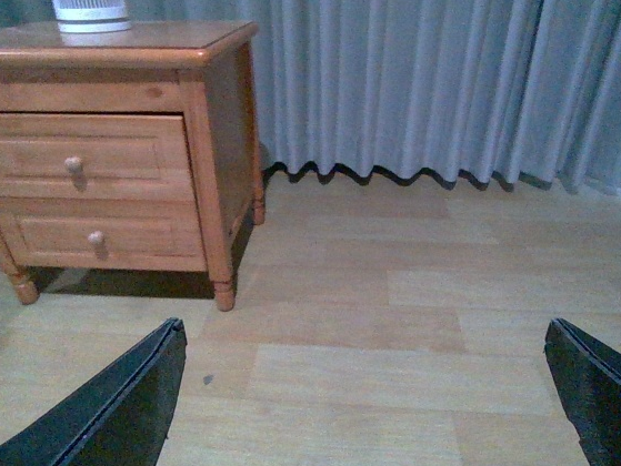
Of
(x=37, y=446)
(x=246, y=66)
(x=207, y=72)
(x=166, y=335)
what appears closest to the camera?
(x=37, y=446)

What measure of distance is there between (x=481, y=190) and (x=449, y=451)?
3.010ft

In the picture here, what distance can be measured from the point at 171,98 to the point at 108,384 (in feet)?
2.205

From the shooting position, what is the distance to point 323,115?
1.238 metres

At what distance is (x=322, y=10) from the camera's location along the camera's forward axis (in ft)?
3.575

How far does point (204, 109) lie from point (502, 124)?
867 millimetres

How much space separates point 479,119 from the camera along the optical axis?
121.0cm

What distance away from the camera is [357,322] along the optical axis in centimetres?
87.9

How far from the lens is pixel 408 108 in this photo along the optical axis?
121.2 centimetres

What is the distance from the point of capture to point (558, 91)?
1123 mm

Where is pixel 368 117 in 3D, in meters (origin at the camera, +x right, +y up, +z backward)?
(0.161, 0.321, -1.222)

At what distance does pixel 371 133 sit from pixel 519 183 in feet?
1.742

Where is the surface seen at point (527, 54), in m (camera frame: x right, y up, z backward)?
(0.551, 0.454, -1.099)

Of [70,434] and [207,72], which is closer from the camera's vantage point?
[70,434]

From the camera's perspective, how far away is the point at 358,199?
1332 mm

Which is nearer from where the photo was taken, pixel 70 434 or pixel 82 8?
pixel 70 434

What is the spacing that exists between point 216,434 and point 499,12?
1.110 m

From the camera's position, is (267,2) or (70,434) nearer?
(70,434)

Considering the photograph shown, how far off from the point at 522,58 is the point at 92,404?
4.178 ft

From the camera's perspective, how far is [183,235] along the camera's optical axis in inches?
31.82

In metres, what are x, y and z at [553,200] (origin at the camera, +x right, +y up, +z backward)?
(0.729, 0.098, -1.292)

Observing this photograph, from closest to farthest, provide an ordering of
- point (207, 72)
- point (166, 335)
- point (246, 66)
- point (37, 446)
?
1. point (37, 446)
2. point (166, 335)
3. point (207, 72)
4. point (246, 66)

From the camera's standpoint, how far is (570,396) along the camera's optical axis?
3.51 inches
